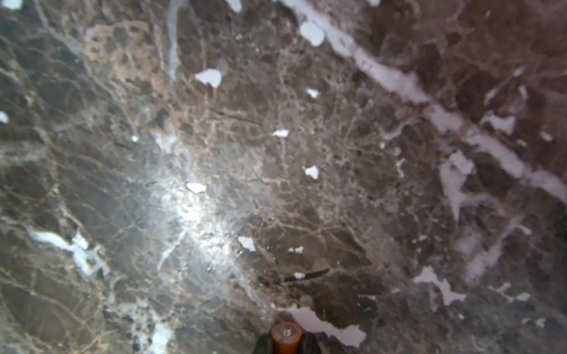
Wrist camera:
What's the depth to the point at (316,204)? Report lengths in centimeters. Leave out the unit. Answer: 9.2
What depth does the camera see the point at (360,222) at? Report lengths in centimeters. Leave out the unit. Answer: 9.2
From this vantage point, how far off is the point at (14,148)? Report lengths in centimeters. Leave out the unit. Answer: 9.5
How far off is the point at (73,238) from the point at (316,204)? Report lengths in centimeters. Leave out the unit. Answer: 9.2
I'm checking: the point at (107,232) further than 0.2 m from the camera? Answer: no
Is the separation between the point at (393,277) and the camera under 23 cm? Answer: yes
